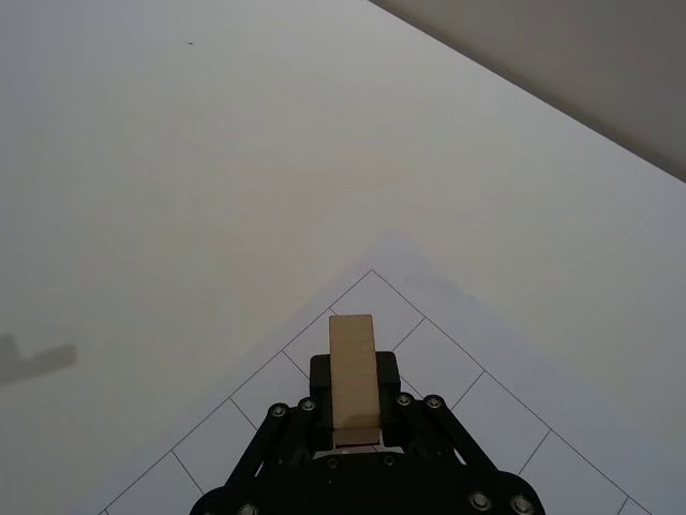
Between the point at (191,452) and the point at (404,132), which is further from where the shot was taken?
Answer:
the point at (404,132)
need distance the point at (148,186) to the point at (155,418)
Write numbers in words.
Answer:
fourteen centimetres
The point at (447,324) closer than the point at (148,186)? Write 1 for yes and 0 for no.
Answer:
1
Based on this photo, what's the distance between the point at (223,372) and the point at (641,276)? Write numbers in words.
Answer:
twenty-three centimetres
